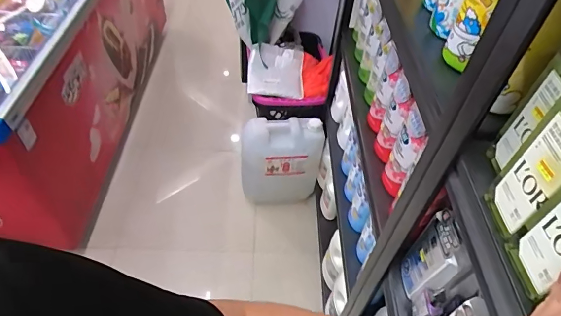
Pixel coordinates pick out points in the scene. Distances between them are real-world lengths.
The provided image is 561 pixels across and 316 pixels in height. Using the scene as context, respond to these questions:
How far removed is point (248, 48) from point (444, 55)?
1.48 m

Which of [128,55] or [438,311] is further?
[128,55]

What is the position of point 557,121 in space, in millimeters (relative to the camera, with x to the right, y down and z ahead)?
(264, -35, 371)

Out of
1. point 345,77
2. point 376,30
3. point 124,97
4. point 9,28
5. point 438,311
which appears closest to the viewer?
point 438,311

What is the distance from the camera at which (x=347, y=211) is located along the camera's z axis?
130.0cm

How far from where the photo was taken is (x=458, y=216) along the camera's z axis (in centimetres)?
58.0

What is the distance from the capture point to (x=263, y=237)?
6.107ft

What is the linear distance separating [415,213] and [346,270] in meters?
0.64

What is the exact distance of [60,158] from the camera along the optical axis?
64.57 inches

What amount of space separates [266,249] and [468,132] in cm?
143.8

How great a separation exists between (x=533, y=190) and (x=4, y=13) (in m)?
2.44

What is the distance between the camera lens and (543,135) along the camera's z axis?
389 millimetres

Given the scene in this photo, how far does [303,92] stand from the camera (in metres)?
1.85

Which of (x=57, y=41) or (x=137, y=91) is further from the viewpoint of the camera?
(x=137, y=91)

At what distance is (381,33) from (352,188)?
0.49 meters

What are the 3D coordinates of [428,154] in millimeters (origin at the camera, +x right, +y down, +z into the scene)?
(238, -5, 627)

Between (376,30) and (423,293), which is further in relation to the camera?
(376,30)

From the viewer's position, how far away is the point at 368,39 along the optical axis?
1166 mm

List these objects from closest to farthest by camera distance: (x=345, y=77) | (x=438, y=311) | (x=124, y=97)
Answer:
(x=438, y=311) < (x=345, y=77) < (x=124, y=97)

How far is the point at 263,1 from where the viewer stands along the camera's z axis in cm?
189.9

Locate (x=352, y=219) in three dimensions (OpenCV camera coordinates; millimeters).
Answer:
(233, 201, 1264)

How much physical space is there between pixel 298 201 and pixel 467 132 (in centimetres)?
150.3

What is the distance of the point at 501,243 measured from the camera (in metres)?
0.44
